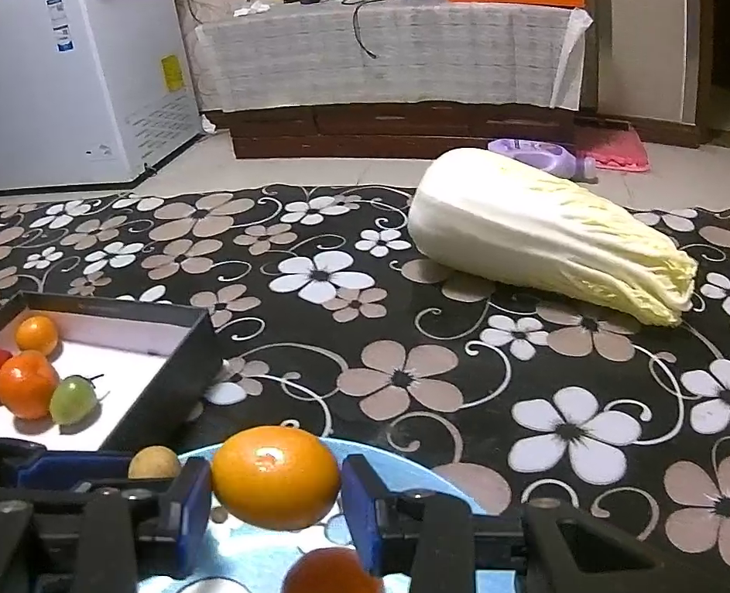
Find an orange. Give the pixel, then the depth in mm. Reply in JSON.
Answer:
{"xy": [275, 478], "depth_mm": 139}

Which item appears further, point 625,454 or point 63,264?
point 63,264

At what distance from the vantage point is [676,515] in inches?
9.21

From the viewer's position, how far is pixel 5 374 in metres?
0.30

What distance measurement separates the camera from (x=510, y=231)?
0.36 m

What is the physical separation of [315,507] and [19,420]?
26.4 cm

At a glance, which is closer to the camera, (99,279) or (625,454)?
(625,454)

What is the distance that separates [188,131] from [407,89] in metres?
0.98

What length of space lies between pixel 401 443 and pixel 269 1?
2.04m

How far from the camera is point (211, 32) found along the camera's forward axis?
1.70m

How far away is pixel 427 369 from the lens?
0.34m

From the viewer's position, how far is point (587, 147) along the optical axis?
67.50 inches

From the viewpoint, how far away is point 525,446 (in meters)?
0.28

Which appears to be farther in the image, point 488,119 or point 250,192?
point 488,119

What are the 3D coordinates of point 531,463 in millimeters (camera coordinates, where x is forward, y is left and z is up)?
(272, -85, -81)

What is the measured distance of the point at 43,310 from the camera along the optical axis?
373 mm

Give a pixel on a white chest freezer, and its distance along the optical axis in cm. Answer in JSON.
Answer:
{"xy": [70, 79], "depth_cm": 166.8}

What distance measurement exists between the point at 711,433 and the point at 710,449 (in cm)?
1.2

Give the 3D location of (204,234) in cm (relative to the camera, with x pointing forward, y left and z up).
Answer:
(50.9, 14.4, 5.8)
